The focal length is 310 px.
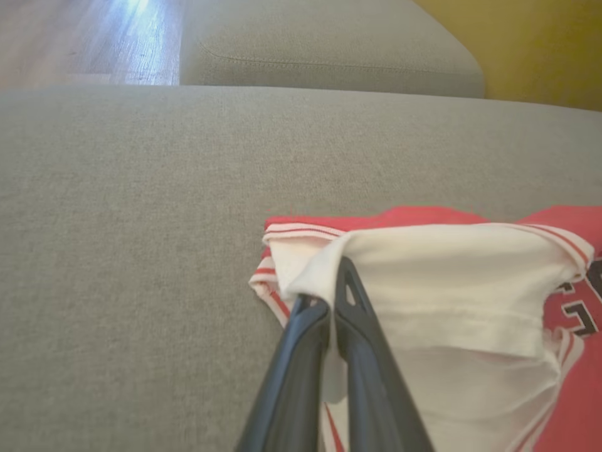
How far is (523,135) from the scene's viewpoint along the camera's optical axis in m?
0.319

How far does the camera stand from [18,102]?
0.291m

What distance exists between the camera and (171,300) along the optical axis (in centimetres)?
16.7

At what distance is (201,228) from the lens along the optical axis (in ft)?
0.650

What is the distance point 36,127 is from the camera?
262 mm

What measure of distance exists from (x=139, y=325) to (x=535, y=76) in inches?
28.71

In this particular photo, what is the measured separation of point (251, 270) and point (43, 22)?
64.38 inches

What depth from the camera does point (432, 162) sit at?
26.3cm

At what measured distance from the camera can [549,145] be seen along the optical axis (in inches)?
12.19

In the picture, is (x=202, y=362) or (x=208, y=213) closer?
(x=202, y=362)

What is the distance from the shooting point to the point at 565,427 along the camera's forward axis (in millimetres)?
128

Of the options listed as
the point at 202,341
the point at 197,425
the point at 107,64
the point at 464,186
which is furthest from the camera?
the point at 107,64

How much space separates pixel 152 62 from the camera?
1120mm

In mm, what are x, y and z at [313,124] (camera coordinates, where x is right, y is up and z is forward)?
(12, 94, 290)

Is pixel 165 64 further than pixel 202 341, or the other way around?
pixel 165 64

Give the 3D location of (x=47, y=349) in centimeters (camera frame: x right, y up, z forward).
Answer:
(-12.0, -5.8, 14.9)

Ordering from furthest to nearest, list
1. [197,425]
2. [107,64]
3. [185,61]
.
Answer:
[107,64] → [185,61] → [197,425]

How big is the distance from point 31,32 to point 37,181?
4.634ft

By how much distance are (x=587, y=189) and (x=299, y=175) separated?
0.275 metres

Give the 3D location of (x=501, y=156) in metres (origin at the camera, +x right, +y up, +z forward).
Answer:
(0.195, 0.069, 0.282)

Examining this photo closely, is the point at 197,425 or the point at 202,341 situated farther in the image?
the point at 202,341

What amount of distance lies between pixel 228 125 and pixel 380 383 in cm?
26.2

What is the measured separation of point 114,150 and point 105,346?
0.507ft
